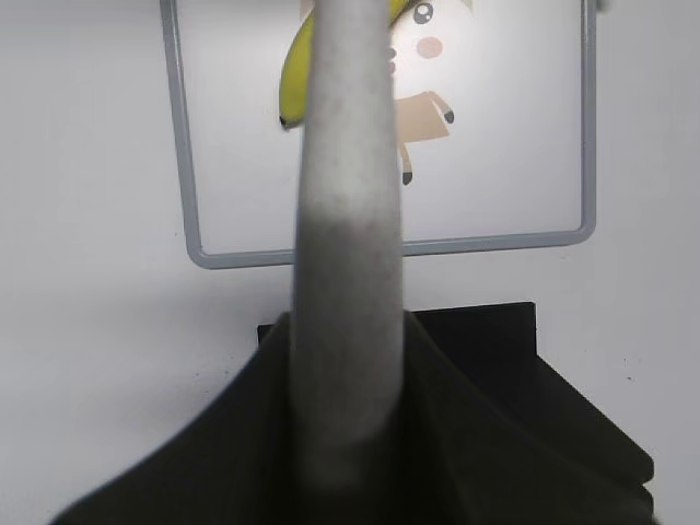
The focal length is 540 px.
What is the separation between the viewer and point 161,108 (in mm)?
285

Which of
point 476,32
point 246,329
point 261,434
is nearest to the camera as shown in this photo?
point 261,434

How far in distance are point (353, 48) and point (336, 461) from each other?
61mm

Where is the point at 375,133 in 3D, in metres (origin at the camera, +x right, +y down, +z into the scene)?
(0.003, -0.016, 0.079)

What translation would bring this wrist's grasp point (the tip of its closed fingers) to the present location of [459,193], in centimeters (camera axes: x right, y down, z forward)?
(6.0, -5.2, 17.0)

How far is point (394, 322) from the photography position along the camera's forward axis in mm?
82

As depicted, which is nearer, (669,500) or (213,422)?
(213,422)

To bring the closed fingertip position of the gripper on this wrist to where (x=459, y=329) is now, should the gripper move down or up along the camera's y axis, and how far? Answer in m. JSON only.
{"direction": "down", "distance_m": 0.025}

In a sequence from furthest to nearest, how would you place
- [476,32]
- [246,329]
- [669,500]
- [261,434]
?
[669,500] > [246,329] > [476,32] > [261,434]

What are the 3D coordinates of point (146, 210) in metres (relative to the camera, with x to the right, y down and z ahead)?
(-0.112, -0.017, 0.293)

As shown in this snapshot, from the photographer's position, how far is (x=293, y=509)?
8.5cm

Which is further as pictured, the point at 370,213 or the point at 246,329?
the point at 246,329

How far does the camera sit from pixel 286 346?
99 millimetres

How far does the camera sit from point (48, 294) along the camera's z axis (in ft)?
0.979

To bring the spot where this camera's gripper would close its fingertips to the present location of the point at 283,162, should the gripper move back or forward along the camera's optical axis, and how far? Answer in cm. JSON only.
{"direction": "forward", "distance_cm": 16.5}

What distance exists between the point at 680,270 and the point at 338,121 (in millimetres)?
297

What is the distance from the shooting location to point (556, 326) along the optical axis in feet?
1.018

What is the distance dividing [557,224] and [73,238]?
26.4 centimetres

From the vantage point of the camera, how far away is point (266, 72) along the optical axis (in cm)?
27.9

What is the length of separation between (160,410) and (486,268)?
0.204 meters

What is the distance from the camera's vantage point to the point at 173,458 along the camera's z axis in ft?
0.222

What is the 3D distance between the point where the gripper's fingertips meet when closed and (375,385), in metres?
0.041

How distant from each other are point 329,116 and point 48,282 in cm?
27.6

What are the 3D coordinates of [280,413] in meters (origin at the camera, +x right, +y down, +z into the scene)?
(-0.011, 0.026, 0.081)

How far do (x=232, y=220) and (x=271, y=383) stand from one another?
212mm

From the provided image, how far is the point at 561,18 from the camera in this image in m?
0.279
